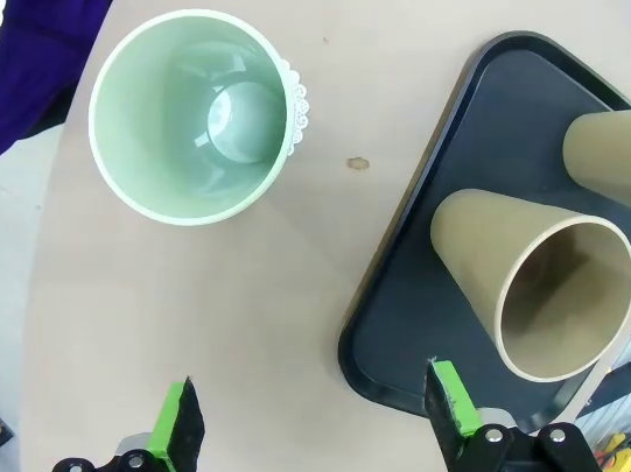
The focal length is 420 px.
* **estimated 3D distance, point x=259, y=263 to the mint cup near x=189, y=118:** 0.13 meters
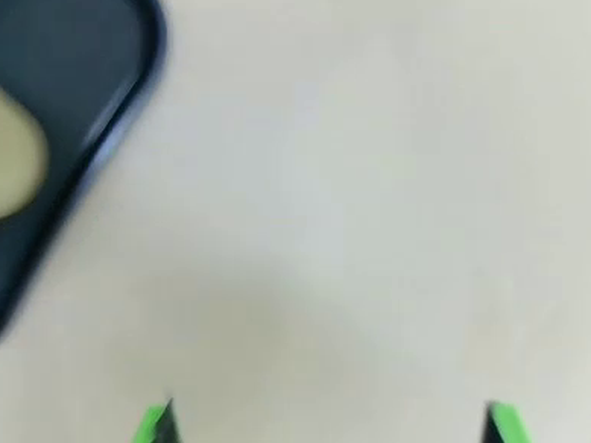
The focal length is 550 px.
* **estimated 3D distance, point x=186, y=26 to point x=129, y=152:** 0.08 meters
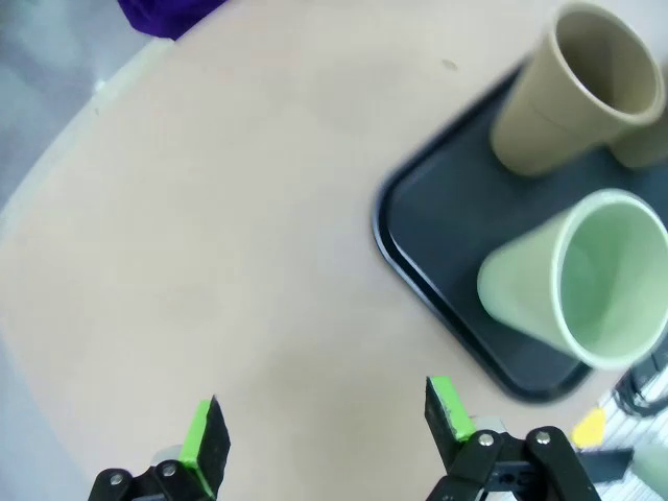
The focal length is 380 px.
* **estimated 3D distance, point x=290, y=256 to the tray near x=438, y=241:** 0.13 meters
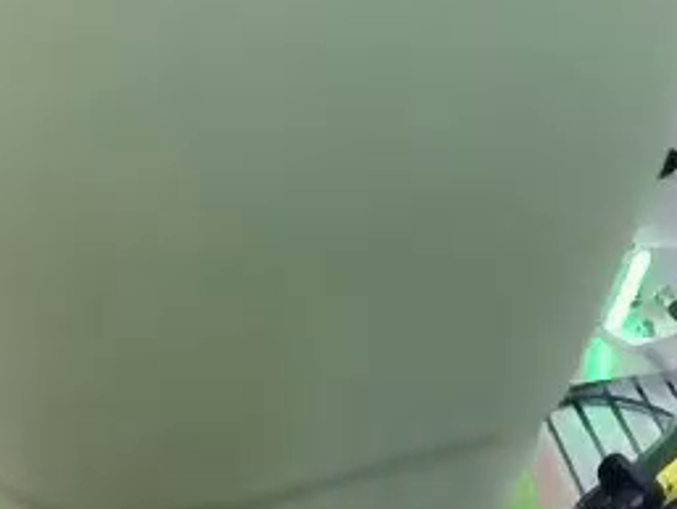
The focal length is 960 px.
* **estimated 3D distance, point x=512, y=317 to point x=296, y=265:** 0.02 meters
